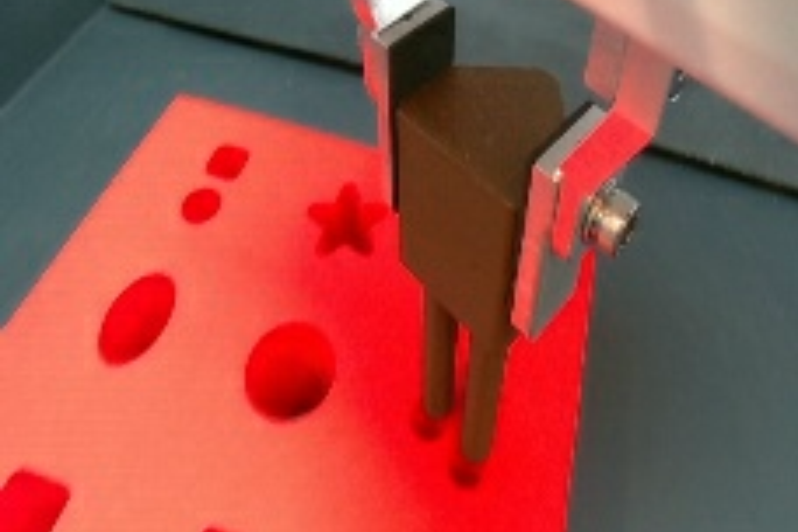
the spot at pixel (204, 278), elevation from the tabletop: 5 centimetres.
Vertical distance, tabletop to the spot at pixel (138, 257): 5 centimetres.
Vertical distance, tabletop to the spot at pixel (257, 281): 5 centimetres.
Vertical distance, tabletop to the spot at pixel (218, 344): 5 centimetres.
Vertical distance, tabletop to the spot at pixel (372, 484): 5 centimetres.
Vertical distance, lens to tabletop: 23 centimetres.
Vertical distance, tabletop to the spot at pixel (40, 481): 5 centimetres.
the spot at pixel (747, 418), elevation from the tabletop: 0 centimetres.
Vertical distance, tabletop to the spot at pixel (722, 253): 0 centimetres.
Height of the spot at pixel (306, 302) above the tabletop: 5 centimetres.
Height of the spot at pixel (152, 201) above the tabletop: 5 centimetres.
